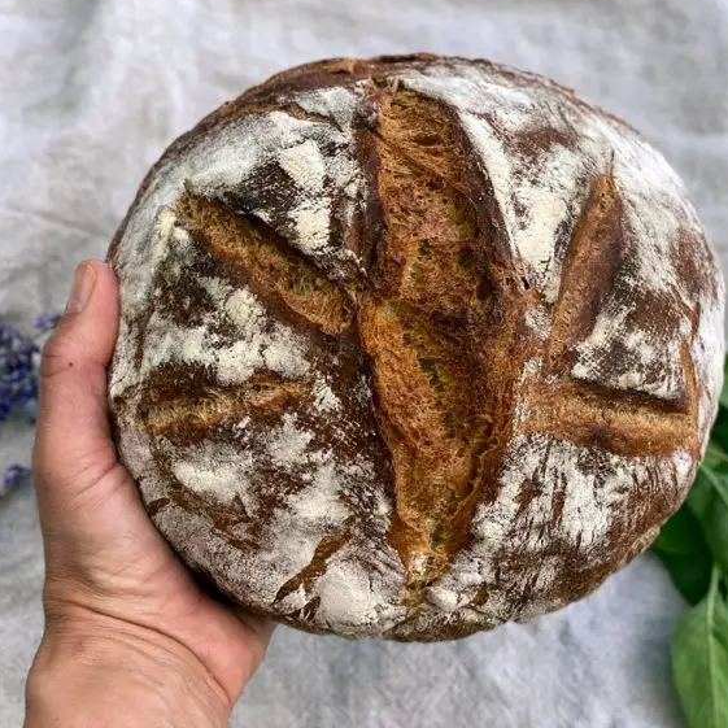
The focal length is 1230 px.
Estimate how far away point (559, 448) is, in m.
0.41
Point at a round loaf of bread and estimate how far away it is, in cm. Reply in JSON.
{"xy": [410, 345], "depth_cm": 40.9}
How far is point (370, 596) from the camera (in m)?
0.42
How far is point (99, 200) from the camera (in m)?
0.58
